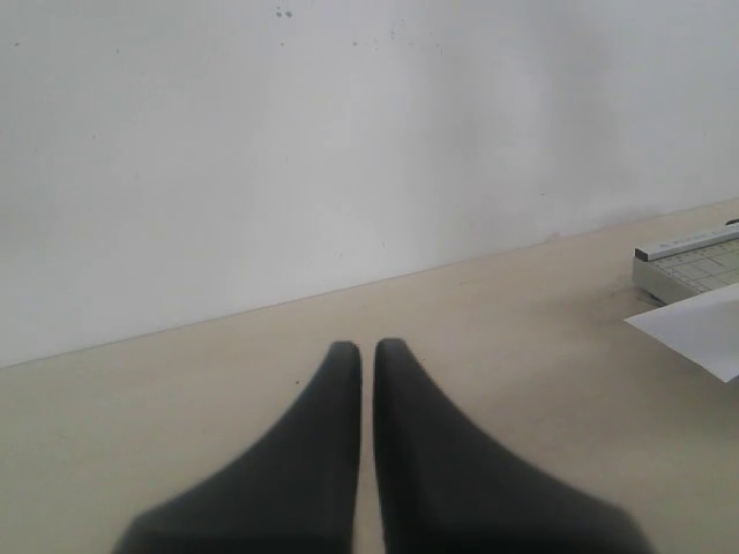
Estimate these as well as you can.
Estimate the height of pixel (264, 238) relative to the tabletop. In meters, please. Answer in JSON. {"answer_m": 0.083}
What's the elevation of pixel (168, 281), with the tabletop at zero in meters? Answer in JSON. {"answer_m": 0.053}
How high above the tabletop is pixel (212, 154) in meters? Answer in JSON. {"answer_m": 0.190}
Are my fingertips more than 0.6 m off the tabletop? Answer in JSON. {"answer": false}
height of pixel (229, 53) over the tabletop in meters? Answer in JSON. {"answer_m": 0.288}
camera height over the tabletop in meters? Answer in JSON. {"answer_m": 0.330}
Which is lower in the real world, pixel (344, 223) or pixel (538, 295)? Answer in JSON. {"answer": "pixel (538, 295)"}
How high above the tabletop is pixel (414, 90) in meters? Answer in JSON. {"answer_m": 0.219}
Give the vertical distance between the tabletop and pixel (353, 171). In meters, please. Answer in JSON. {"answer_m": 0.141}
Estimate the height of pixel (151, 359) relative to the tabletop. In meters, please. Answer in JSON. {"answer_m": 0.000}
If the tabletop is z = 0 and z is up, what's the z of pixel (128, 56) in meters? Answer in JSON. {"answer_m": 0.300}
